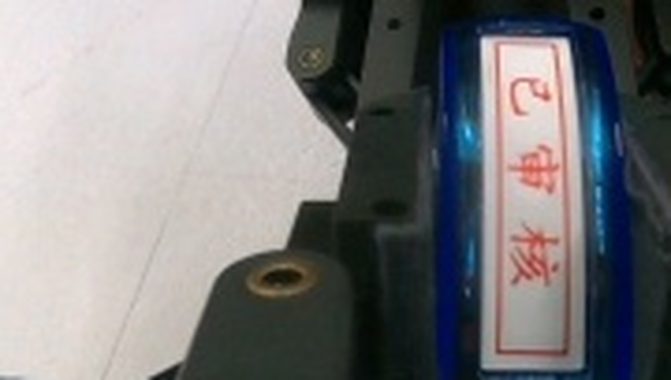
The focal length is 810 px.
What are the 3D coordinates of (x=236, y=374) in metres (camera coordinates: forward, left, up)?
(0.068, 0.008, -0.015)

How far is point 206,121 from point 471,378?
29.7cm

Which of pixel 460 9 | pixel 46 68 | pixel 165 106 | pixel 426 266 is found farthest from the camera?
pixel 46 68

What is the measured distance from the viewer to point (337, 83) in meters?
0.162

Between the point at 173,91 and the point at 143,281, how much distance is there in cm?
11.4

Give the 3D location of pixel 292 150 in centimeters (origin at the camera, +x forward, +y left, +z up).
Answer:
(35.8, 1.7, 1.7)

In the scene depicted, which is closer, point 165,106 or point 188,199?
point 188,199

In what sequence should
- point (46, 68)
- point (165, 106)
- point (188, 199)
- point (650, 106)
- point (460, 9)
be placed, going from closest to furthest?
point (650, 106) < point (460, 9) < point (188, 199) < point (165, 106) < point (46, 68)

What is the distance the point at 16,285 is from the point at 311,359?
0.883ft

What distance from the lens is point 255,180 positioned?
345 millimetres

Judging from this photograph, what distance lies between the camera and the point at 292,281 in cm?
8.3

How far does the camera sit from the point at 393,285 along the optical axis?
0.279 feet

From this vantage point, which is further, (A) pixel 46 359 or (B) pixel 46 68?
(B) pixel 46 68

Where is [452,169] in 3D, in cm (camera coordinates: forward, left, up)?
(9.7, -1.4, 0.2)

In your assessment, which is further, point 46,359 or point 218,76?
point 218,76

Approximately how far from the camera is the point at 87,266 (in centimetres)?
31.7

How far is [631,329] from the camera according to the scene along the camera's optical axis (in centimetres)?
8.9

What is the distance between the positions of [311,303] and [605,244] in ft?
0.121

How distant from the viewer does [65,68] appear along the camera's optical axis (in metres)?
0.409

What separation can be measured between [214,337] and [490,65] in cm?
5.1

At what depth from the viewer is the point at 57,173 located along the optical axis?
1.167 feet

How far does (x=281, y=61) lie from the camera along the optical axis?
40.5 cm

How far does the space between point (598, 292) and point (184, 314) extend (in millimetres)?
226
